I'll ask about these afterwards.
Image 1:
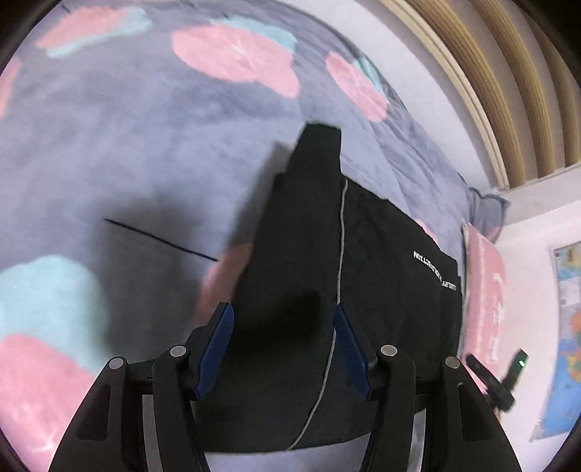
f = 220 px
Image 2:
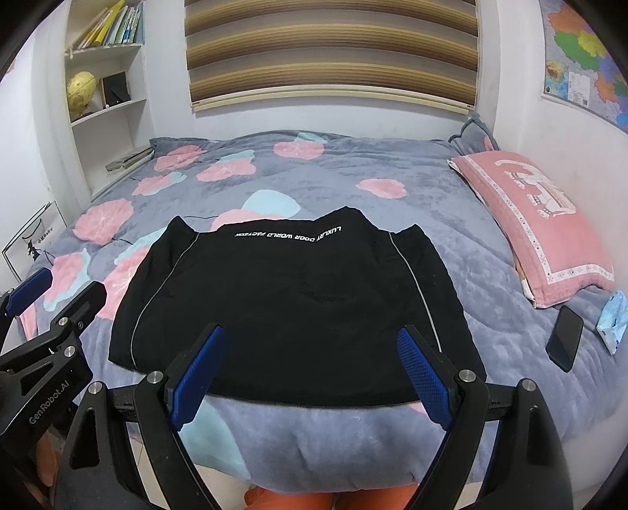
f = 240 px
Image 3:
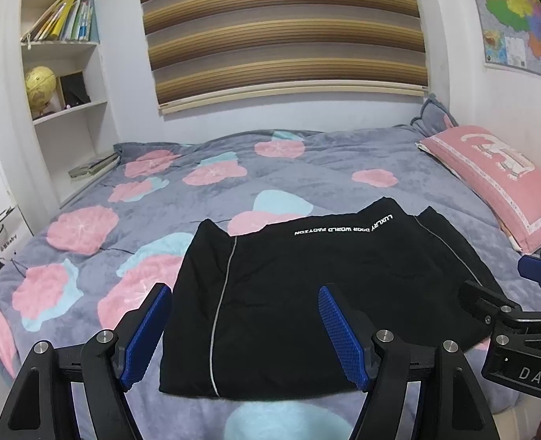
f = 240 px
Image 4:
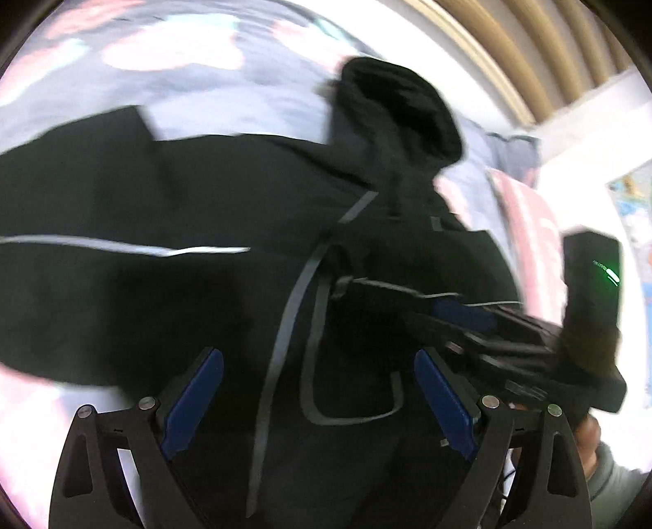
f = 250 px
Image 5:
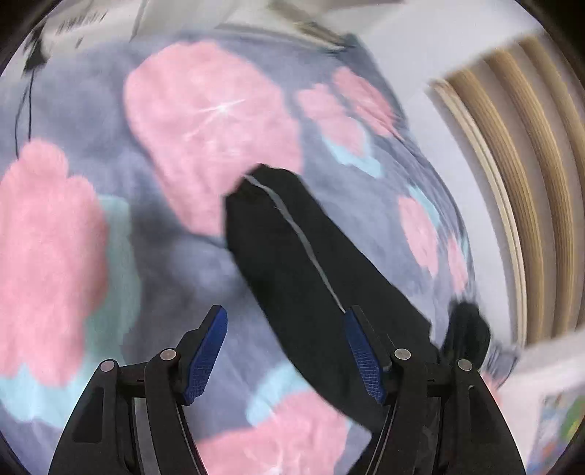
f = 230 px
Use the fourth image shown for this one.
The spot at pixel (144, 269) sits 17cm from the camera.
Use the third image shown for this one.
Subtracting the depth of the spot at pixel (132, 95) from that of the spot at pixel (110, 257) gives -53cm.
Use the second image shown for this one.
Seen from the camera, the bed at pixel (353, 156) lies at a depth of 89cm.
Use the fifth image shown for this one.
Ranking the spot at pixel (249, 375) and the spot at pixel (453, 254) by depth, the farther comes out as the spot at pixel (453, 254).
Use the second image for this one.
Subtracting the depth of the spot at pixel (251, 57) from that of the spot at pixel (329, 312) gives -52cm.
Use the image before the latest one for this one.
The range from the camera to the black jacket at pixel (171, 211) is 19cm.
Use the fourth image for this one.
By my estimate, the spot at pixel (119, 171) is 17cm from the camera.
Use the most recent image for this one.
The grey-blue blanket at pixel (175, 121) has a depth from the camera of 23cm.
